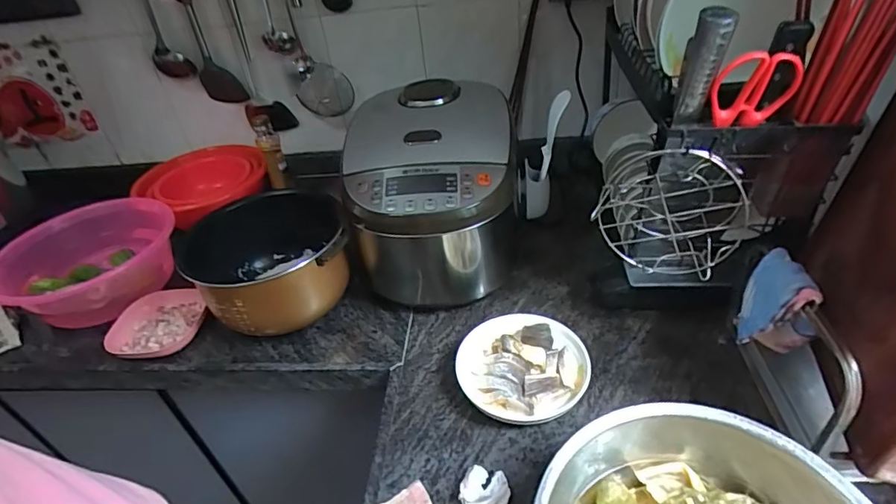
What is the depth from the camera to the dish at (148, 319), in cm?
80.7
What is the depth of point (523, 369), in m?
0.64
